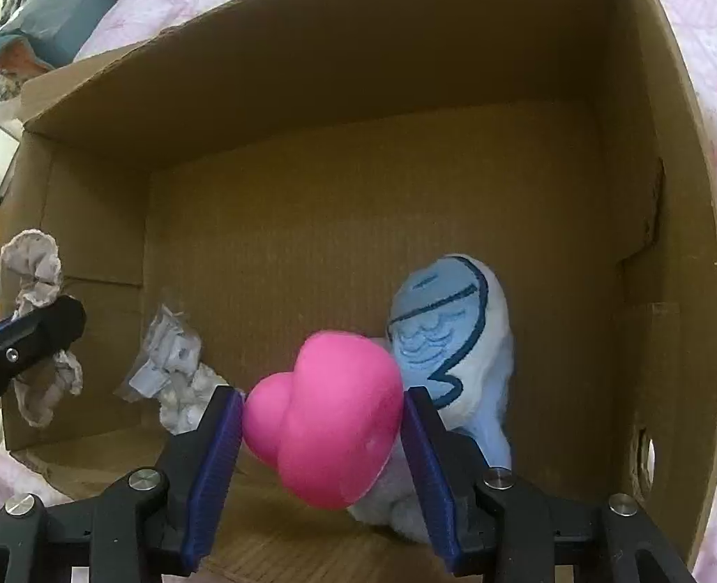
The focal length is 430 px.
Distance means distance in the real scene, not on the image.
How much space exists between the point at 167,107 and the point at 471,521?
206 mm

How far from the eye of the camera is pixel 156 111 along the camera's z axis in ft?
0.60

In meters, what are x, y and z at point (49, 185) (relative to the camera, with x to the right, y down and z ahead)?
(-0.174, -0.061, 0.192)

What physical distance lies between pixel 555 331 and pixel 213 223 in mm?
192

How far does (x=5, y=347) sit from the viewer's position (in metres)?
0.11

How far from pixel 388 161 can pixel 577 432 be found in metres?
0.15

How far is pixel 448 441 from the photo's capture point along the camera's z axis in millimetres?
91

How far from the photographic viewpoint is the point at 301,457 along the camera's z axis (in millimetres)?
92

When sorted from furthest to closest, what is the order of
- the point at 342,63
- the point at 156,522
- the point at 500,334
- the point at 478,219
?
1. the point at 478,219
2. the point at 342,63
3. the point at 500,334
4. the point at 156,522

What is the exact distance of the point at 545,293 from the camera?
17.1cm

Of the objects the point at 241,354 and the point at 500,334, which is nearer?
the point at 500,334

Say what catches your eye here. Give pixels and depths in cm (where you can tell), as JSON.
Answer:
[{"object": "light blue plush", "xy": [450, 323], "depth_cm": 13.2}, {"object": "pink heart-shaped soft toy", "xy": [327, 421], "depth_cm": 9.3}, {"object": "crumpled clear wrapper", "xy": [165, 357]}]

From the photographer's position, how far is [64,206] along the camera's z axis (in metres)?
0.20

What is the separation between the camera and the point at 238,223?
233mm

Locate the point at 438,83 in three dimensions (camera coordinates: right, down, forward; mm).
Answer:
(36, -90, 170)

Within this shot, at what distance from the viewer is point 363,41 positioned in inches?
5.55

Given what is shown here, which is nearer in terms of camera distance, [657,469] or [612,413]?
[657,469]

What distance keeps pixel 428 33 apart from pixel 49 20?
0.54 meters
